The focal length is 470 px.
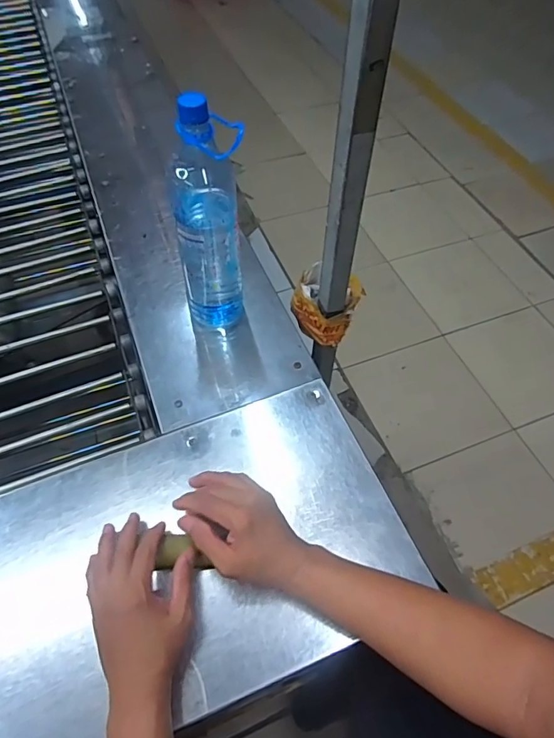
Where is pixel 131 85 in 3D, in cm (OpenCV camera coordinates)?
(-34.1, -66.7, 111.1)

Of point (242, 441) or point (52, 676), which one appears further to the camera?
point (242, 441)

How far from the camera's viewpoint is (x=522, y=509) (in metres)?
1.305

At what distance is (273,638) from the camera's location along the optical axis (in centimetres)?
47.6

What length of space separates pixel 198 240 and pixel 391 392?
3.489ft

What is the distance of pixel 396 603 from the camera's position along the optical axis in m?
0.445

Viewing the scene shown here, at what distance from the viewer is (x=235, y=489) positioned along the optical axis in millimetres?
493

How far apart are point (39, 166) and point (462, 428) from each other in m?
1.411

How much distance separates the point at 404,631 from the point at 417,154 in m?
2.199

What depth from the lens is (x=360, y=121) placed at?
1.468 ft

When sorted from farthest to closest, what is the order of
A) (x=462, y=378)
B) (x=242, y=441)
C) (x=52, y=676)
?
(x=462, y=378) > (x=242, y=441) > (x=52, y=676)

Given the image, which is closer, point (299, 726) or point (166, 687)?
point (166, 687)

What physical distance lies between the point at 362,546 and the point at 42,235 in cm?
114.1

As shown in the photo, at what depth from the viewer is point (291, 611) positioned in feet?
1.605

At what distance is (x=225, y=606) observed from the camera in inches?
19.50

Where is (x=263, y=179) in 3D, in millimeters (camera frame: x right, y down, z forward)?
(-75, -1050, 2614)

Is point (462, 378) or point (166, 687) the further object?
point (462, 378)

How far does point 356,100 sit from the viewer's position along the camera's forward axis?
433mm

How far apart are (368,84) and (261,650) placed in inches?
21.53

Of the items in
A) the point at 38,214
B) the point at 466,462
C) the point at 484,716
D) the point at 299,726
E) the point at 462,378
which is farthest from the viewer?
the point at 462,378

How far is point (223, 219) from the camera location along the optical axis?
57.0 centimetres

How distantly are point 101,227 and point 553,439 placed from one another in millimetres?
1434

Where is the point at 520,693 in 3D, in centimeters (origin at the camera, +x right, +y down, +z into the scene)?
(19.4, 25.8, 37.6)
